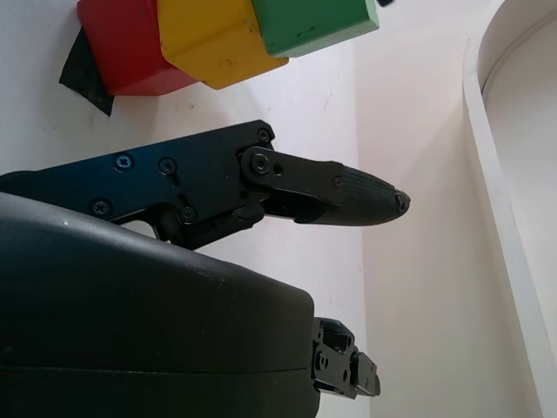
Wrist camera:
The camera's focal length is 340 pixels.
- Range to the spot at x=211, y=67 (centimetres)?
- 17.4 centimetres
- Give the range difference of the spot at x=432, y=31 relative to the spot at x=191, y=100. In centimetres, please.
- 53.3 centimetres
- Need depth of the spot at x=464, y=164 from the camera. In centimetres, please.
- 65.2 centimetres
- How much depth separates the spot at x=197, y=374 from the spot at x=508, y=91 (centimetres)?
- 64.0 centimetres
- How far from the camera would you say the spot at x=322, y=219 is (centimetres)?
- 10.8 centimetres
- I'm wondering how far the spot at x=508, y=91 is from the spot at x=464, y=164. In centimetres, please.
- 20.5 centimetres
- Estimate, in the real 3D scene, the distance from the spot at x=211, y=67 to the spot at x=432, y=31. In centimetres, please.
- 79.9 centimetres
